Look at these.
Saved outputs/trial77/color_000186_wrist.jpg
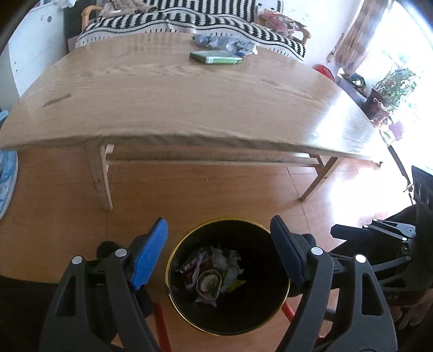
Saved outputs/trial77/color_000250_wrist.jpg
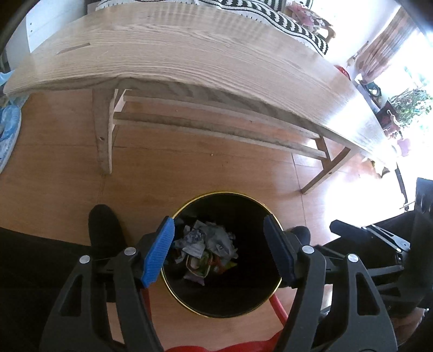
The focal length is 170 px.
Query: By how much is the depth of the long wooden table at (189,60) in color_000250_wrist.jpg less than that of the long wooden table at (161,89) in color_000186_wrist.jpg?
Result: 42mm
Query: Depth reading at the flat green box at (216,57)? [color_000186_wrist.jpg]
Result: 257mm
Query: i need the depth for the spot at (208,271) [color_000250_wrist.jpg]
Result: 402mm
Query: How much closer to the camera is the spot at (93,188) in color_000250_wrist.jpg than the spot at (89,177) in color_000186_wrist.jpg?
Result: 75mm
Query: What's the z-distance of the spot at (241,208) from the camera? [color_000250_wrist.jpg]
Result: 352mm
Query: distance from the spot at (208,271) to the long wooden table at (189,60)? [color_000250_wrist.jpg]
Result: 466mm
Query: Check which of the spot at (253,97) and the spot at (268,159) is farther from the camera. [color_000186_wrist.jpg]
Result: the spot at (268,159)
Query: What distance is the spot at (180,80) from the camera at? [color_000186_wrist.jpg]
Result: 212mm
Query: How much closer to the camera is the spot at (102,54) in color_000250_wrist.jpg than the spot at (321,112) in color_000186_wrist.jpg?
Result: 157mm
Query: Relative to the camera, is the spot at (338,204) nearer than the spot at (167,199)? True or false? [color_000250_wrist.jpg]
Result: false
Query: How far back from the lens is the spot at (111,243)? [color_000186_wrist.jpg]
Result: 397mm
